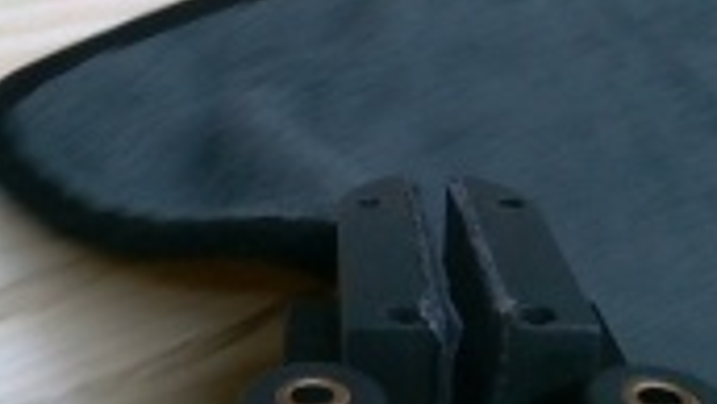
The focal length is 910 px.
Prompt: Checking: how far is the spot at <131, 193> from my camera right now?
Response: 186 millimetres

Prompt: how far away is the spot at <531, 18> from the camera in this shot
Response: 254 millimetres

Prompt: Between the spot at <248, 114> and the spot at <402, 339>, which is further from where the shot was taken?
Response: the spot at <248, 114>

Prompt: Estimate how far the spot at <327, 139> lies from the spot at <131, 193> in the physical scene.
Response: 47 millimetres

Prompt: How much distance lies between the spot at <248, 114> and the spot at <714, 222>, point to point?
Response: 116 millimetres

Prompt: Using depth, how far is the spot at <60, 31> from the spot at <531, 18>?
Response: 127 millimetres

